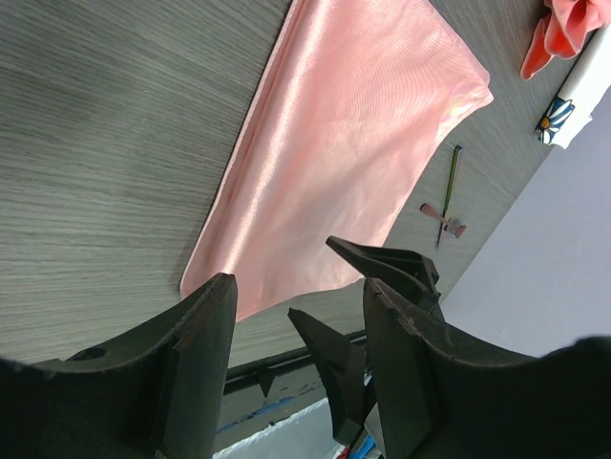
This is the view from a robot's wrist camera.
Distance between the spot at pixel (x=273, y=218) and the spot at pixel (x=172, y=222) please
(Unit: cm) Answer in JSON.
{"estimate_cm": 7.8}
For this image, determine the depth of the spot at pixel (x=208, y=110). (Unit: cm) Answer in JSON.
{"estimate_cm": 18.8}
Quick one: the spot at pixel (x=10, y=152) or the spot at pixel (x=172, y=222), which is farther out from the camera? Answer in JSON.
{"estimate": "spot at pixel (x=172, y=222)"}
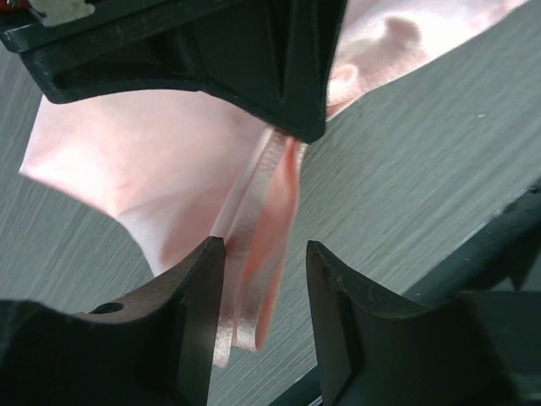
Distance between the spot at pixel (x=238, y=17) and the spot at pixel (x=521, y=64) please
(Unit: cm) Answer in JSON.
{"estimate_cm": 18.1}
For this image, determine the depth of the spot at pixel (x=466, y=74). (Unit: cm) Answer in JSON.
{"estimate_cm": 19.5}
Quick one: the spot at pixel (x=521, y=64) or the spot at pixel (x=180, y=323), which is farther out from the camera? Answer in JSON.
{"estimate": "spot at pixel (x=521, y=64)"}
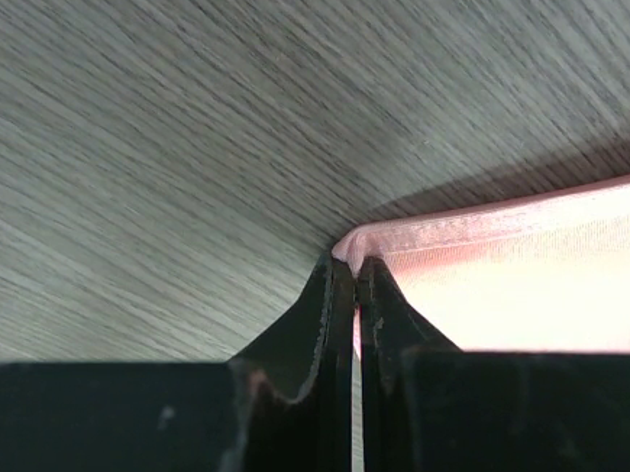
Distance between the spot at pixel (x=427, y=7) and the spot at pixel (x=299, y=345) please
(Unit: cm) Answer in JSON.
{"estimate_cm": 7.1}
For this image, determine the depth of the spot at pixel (x=367, y=161). (Unit: cm) Answer in JSON.
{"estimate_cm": 13.3}
Quick one: the spot at pixel (x=562, y=62) or the spot at pixel (x=93, y=306), which is farther out from the camera? Answer in JSON.
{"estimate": "spot at pixel (x=93, y=306)"}
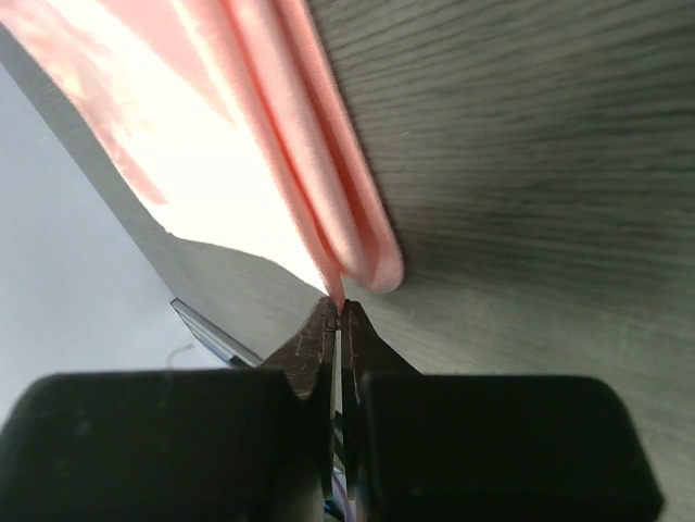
Distance between the spot at pixel (x=167, y=221) and the spot at pixel (x=128, y=33) please
(Unit: cm) Answer in JSON.
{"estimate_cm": 15.8}
For this image, determine the depth of the spot at pixel (x=247, y=195). (Unit: cm) Answer in JSON.
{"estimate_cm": 17.5}
Quick one: the spot at pixel (x=128, y=33) or the spot at pixel (x=173, y=336), which is farther out from the camera? Answer in JSON.
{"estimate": "spot at pixel (x=173, y=336)"}
